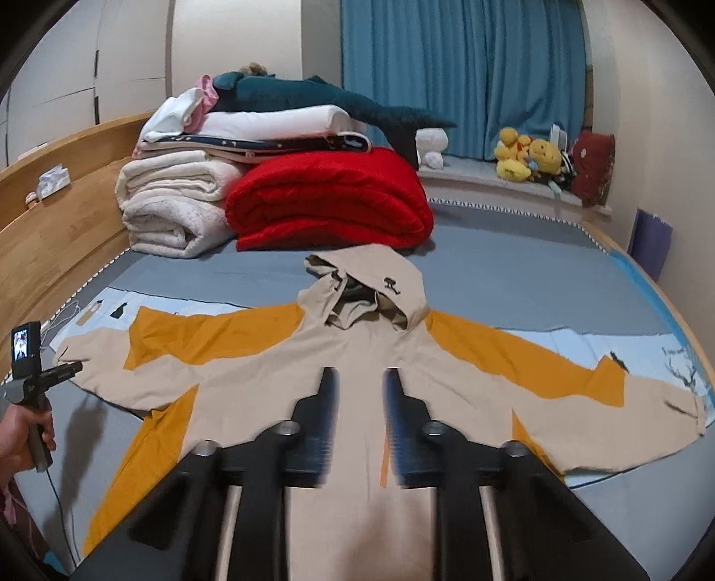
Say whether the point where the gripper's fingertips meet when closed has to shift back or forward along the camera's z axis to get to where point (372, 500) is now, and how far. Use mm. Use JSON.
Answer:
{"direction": "forward", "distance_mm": 121}

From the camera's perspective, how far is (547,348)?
16.31 inches

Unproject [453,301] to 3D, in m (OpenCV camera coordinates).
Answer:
(0.195, -0.004, 0.551)

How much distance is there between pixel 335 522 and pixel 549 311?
575mm

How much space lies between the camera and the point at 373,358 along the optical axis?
0.421 metres

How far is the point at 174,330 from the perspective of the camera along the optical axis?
43.6cm

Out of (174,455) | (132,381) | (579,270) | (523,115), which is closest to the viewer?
(174,455)

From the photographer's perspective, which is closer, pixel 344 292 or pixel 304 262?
pixel 344 292

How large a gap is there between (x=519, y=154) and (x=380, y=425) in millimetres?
1265

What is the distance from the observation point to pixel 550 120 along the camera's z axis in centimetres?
118.8

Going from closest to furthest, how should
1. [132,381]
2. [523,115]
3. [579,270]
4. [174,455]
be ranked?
[174,455], [132,381], [579,270], [523,115]

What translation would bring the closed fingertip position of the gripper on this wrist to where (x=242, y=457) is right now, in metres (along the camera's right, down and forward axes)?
(-0.036, 0.009, -0.062)

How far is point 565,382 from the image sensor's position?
0.346 metres

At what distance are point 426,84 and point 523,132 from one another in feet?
2.382

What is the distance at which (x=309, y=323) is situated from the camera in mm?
461

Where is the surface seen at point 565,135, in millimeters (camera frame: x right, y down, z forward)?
(1190, -973, 1029)

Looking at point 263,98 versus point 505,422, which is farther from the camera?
point 263,98

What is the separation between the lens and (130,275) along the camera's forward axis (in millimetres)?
705

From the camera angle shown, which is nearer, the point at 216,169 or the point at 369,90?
the point at 216,169

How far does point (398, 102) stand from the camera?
1.374 metres

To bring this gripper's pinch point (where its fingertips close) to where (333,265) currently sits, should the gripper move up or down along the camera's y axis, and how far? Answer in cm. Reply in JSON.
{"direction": "up", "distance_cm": 11.8}

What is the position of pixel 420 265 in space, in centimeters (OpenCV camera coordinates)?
(15.1, -9.3, 66.9)

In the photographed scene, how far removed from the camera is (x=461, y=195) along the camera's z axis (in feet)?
3.463

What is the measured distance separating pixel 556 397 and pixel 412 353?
0.251 metres

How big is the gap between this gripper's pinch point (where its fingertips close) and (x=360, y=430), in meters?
0.234

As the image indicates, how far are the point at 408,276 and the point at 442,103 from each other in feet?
4.921

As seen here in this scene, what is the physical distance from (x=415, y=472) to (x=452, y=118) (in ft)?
6.123
